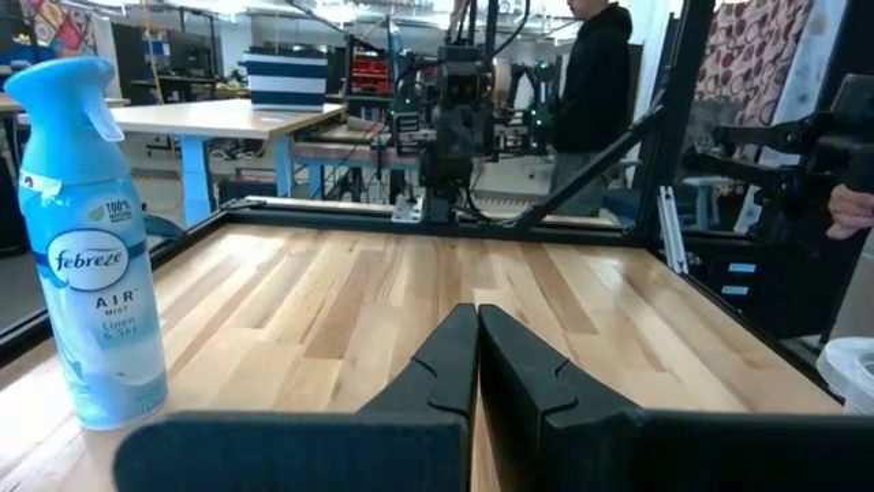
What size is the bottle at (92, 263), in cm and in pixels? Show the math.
Real size ≈ 24.0 cm
Edges: (51, 62), (125, 425)
Apparent size = sqrt((125 - 51)^2 + (425 - 62)^2) = 370 px
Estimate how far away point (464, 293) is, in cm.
55.8
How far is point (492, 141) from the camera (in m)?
0.576
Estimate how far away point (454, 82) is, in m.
0.568
